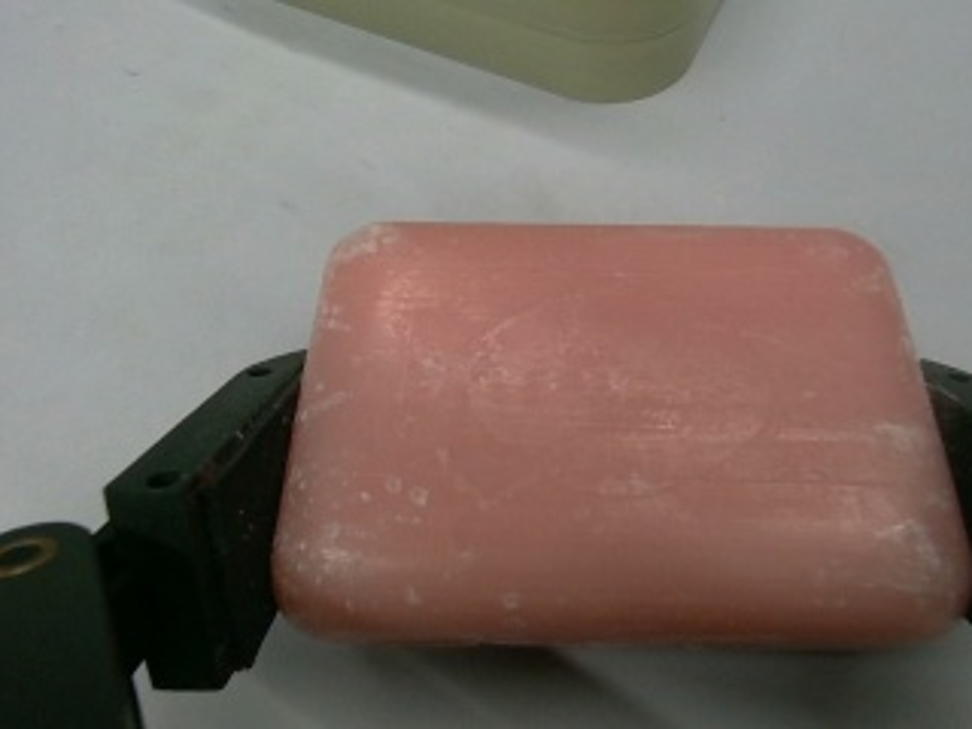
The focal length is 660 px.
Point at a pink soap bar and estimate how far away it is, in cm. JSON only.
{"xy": [618, 454], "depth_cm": 6.8}
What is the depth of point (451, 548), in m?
0.06
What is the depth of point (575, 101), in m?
0.14
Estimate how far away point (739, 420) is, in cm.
7.1
